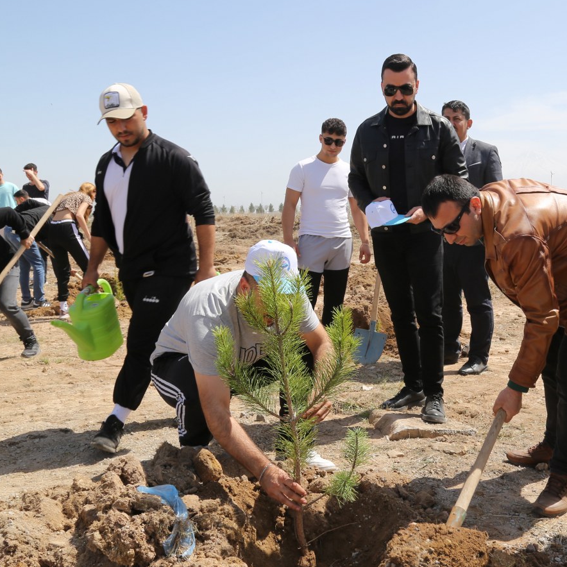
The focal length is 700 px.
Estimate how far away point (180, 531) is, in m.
2.85
